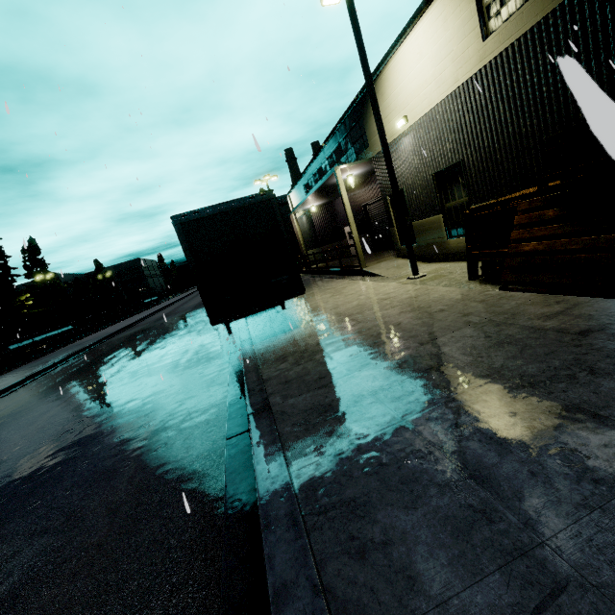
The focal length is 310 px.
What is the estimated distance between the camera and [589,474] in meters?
2.05

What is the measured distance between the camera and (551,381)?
3.08 metres

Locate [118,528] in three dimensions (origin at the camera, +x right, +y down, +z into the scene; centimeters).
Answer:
(-205, 239, 334)

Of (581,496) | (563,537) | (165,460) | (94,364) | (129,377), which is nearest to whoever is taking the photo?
(563,537)

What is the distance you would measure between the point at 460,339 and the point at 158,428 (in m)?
5.35

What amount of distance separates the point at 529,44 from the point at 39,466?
1341 cm

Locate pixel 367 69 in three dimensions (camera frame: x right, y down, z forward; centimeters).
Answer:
(193, -763, 986)

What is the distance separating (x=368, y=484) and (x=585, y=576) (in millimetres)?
1332

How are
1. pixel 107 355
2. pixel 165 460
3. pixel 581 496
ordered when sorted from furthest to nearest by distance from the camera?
pixel 107 355 → pixel 165 460 → pixel 581 496

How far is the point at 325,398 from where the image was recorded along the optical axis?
4.15 metres

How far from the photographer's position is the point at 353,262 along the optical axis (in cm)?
2017

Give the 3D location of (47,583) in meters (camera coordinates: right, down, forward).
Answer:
(-2.45, 2.61, 2.90)

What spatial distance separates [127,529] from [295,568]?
7.60ft

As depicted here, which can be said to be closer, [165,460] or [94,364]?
[165,460]

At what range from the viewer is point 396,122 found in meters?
12.4

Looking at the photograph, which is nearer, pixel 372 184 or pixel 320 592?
pixel 320 592

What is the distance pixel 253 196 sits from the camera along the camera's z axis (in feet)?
25.8

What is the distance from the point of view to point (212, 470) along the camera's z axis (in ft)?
12.5

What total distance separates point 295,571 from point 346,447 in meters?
1.20

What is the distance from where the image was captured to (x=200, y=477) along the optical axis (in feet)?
12.4

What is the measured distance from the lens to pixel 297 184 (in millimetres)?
27969

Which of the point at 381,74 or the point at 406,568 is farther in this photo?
the point at 381,74

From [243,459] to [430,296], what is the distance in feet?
18.5
